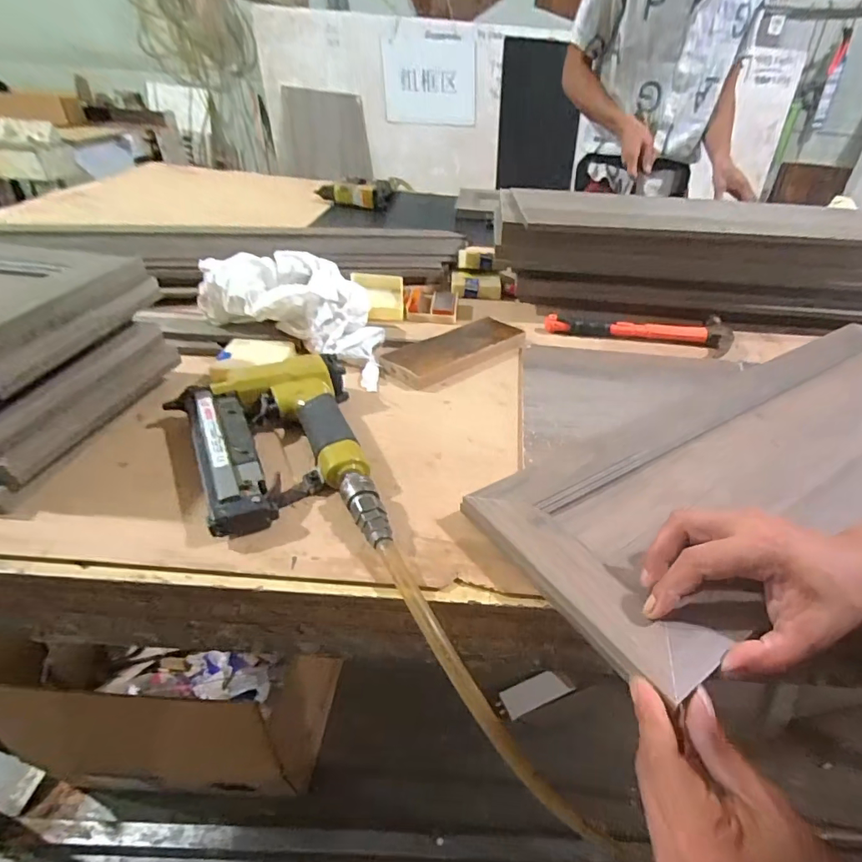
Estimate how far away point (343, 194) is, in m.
1.034
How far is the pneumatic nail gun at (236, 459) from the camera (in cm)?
39.1
